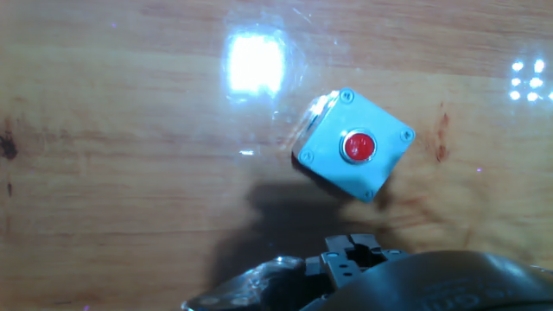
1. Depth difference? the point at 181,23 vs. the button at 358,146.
Around 75 mm.
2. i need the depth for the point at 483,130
Around 415 mm.
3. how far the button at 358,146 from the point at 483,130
Around 182 mm.
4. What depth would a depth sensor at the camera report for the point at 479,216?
Around 423 mm.
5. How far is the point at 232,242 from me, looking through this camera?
Around 413 mm.
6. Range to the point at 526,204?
Around 425 mm.
